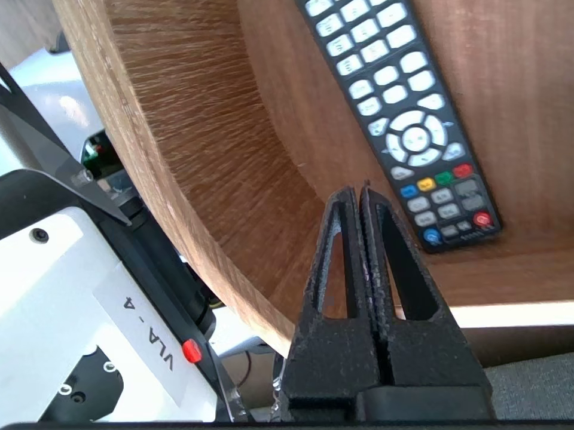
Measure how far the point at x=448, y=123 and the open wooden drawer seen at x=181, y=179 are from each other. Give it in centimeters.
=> Approximately 13.5 cm.
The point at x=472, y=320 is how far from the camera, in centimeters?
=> Approximately 19.0 cm.
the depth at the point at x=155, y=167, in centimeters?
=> Approximately 16.2 cm.
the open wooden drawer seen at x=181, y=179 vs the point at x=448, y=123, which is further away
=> The point at x=448, y=123.
